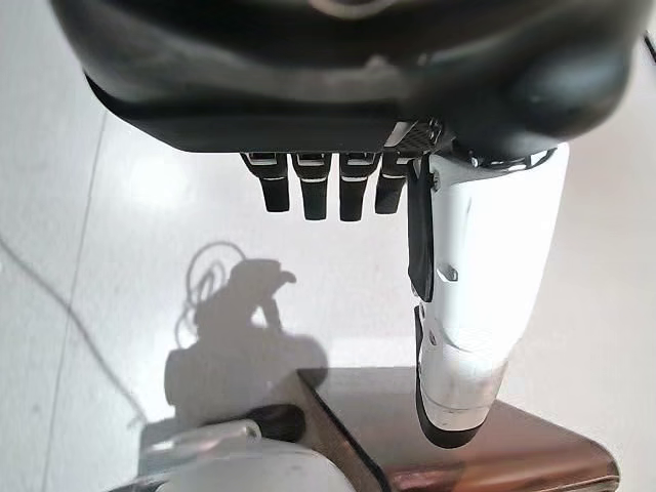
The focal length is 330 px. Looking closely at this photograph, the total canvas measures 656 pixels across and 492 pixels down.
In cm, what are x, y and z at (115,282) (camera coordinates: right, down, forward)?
(-36.8, 6.7, 55.4)

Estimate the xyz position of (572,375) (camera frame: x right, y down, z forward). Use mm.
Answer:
(570, 324, 805)

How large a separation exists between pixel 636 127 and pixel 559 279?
2.053ft

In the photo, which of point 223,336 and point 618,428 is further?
point 618,428

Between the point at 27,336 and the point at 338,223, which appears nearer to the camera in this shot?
the point at 27,336

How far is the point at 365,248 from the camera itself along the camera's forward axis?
71.3 centimetres

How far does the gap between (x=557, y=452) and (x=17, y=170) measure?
0.843 meters

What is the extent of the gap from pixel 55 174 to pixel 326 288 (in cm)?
51.0

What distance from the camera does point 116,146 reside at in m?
0.598

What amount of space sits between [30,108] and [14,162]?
101 mm

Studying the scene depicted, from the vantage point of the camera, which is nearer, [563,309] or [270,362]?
[270,362]

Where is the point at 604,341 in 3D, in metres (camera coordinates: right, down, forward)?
(0.686, 0.256, 0.852)

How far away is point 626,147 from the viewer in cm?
101.5

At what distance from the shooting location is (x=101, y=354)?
0.526 metres

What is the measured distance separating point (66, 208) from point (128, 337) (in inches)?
9.47

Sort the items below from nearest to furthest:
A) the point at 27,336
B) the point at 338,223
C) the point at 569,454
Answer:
1. the point at 569,454
2. the point at 27,336
3. the point at 338,223

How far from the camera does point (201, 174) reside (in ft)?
2.088

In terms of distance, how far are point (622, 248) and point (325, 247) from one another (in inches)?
33.97

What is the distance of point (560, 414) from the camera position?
0.776 m

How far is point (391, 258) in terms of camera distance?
2.380 ft

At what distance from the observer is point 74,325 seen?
52.3cm

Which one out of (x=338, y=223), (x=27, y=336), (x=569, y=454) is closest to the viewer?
(x=569, y=454)

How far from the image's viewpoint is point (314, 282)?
2.172 ft
